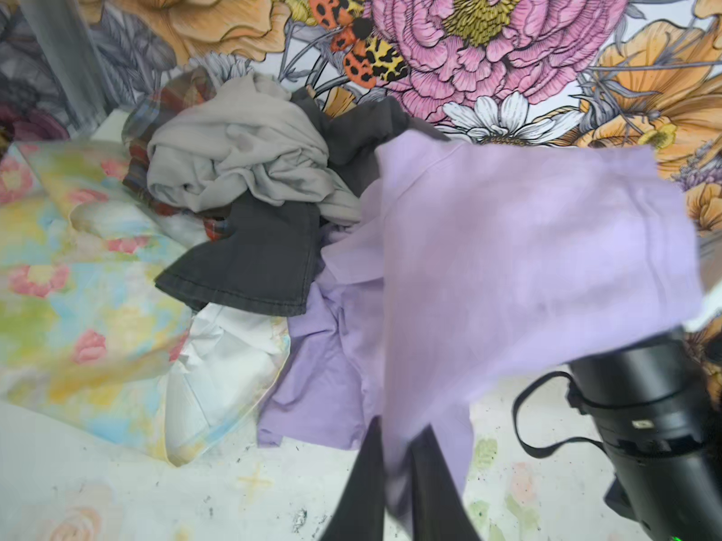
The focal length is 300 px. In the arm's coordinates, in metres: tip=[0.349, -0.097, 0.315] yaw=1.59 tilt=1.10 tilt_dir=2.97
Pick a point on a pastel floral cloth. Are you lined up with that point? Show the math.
Pastel floral cloth: pixel (72, 262)
Spot straight below the gripper: (300, 470)
Error right in the picture ≈ -0.259 m
Error up in the picture ≈ 0.166 m
Picture right, in the arm's axes = (cos(yaw), sin(yaw)) = (cos(1.59), sin(1.59)) = (-0.019, 1.000)
Picture up, in the arm's axes = (-sin(yaw), cos(yaw)) = (-1.000, -0.019)
Move = error right · picture right + error up · picture up = -0.259 · (-0.019, 1.000) + 0.166 · (-1.000, -0.019) = (-0.161, -0.262) m
New position = tip + move = (0.349, -0.097) + (-0.161, -0.262) = (0.188, -0.359) m
Length of the move = √((-0.161)² + (-0.262)²) = 0.308 m
Lined up (within 0.02 m)? 0.308 ≥ 0.02, so no
